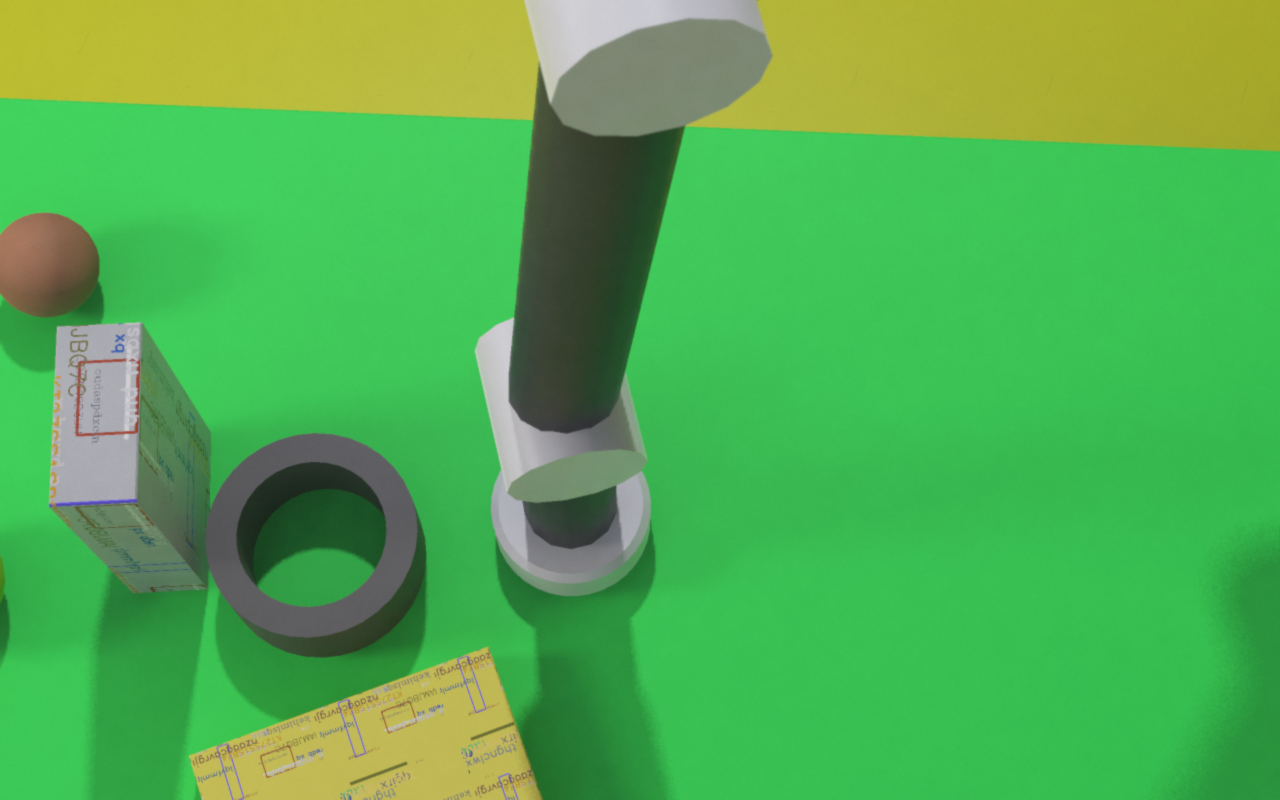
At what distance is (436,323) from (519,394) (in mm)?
277

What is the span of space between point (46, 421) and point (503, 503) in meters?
0.259

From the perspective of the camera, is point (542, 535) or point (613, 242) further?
point (542, 535)

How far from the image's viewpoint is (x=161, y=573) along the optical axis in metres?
1.024

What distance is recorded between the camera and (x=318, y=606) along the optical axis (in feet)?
3.307

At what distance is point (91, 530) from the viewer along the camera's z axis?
0.945m

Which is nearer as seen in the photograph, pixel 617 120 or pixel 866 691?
pixel 617 120

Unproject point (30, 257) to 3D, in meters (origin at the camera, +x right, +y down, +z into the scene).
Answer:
(-0.321, -0.075, 1.061)

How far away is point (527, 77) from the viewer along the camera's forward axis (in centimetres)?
183.7

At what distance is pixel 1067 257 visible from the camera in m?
1.124

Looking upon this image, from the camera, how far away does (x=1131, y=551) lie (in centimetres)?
106.8

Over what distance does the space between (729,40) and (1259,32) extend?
1.439 metres

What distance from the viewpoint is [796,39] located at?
1.851 m

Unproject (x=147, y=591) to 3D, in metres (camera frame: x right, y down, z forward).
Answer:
(-0.258, 0.100, 1.057)

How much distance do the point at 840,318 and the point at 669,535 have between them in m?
0.156

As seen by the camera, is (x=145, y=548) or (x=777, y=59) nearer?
(x=145, y=548)

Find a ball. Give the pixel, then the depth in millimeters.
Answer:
(47, 265), 1063 millimeters

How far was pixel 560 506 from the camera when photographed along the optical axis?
960 millimetres
